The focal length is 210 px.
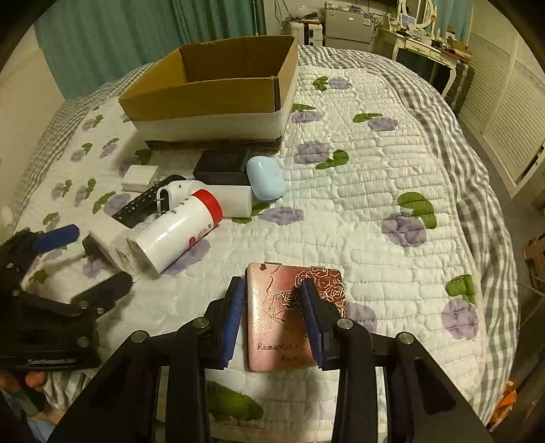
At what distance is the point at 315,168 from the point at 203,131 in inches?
5.79

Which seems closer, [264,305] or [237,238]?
[264,305]

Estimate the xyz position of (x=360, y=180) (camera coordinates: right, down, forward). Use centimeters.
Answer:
(9.7, -5.4, 21.4)

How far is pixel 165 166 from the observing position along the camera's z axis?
27.0 cm

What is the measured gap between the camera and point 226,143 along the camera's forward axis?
0.25 metres

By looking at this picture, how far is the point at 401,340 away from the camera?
0.06m

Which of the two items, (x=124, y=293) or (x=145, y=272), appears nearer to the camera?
(x=124, y=293)

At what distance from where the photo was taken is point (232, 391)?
0.291 ft

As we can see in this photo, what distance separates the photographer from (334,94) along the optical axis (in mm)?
308

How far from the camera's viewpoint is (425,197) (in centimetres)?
17.6

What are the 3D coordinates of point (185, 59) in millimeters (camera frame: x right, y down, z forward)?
(-165, -321, 276)

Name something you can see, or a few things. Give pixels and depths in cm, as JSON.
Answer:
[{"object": "pink tin", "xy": [282, 307], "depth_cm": 11.3}]

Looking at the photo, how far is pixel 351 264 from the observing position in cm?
15.7

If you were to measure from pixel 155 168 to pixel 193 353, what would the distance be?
0.27 metres

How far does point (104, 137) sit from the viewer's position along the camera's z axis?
1.093 feet

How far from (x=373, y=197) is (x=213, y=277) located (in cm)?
17.3

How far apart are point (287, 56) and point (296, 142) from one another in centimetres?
11.9

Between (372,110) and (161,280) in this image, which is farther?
(372,110)
